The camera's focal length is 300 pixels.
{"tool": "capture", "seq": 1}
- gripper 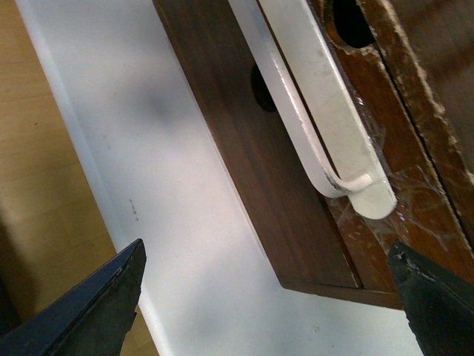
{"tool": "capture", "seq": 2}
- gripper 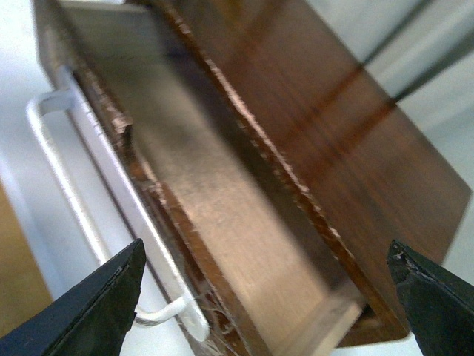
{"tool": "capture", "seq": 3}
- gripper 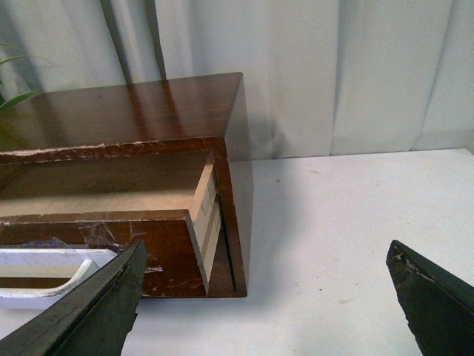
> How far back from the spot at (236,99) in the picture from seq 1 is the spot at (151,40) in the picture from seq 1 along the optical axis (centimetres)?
6.7cm
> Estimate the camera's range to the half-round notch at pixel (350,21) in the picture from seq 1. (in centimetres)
16.3cm
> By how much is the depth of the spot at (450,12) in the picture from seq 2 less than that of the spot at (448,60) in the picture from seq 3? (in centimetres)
14.6cm
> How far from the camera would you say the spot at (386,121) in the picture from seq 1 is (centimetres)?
15.4cm
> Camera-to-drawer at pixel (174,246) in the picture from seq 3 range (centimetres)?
20.2cm
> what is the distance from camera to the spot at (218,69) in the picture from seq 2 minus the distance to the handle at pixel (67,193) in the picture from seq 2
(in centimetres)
5.1cm
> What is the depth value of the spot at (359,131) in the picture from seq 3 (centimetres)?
59.1cm
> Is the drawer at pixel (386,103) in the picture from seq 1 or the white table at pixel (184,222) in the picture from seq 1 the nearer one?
the drawer
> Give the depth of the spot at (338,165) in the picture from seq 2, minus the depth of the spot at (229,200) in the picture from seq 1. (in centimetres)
-7.8cm
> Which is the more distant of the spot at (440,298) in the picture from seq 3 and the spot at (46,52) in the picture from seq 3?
the spot at (46,52) in the picture from seq 3
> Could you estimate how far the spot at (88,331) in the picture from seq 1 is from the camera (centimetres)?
6.8cm
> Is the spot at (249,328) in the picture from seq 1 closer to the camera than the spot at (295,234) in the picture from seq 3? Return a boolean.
true
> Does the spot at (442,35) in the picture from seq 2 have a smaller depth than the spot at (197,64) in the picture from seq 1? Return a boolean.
false
